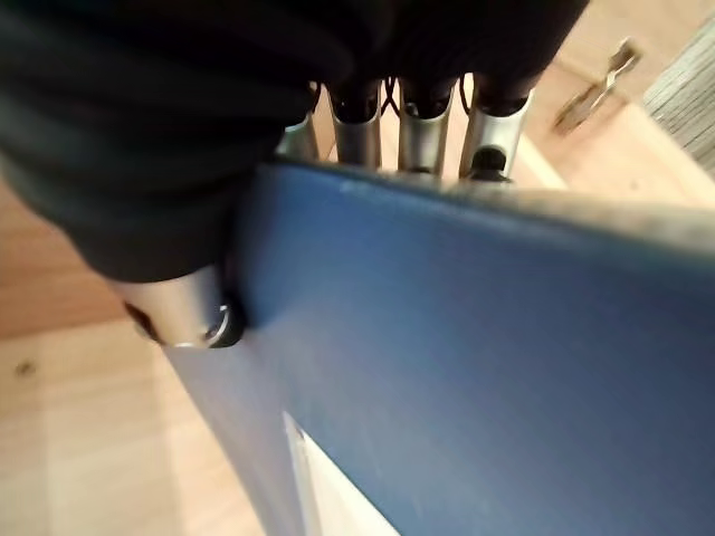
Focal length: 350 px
- Do you think the spot at <321, 405> or the spot at <522, 51> is closer to the camera? Reply in plain English.
- That would be the spot at <522, 51>.
- Camera distance of the spot at <312, 309>? Reply in plain English.
- I'd say 7.9 centimetres.
- What's the camera depth reading for the spot at <361, 357>? Reply in plain English.
- 7.3 centimetres or so.
- Find the depth of the spot at <407, 76>. Reply in plain English.
- Estimated at 7.2 centimetres.
- How far apart are the spot at <407, 76> and the spot at <25, 173> in real space, point to point? Reply in plain English.
- roughly 7.0 centimetres
- Need depth of the spot at <382, 405> from the camera. Reply in plain English.
- The spot at <382, 405> sits about 7.4 centimetres away.
- Tell me how far into the scene the spot at <25, 173> sits, measured from the camera. Reply in plain English.
- Maybe 5.6 centimetres.
